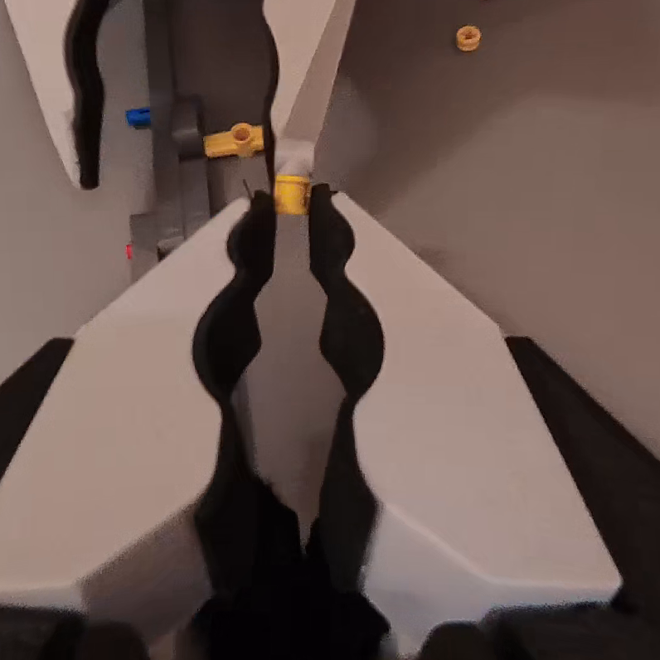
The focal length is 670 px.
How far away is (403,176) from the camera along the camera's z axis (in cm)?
19.8

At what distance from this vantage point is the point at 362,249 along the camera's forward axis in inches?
4.47

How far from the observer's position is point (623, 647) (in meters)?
0.064

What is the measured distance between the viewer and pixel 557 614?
6.7cm

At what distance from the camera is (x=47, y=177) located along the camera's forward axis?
20.2cm

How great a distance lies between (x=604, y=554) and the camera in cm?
7.1

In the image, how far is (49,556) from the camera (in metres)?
0.067

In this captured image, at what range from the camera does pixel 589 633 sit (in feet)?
0.213
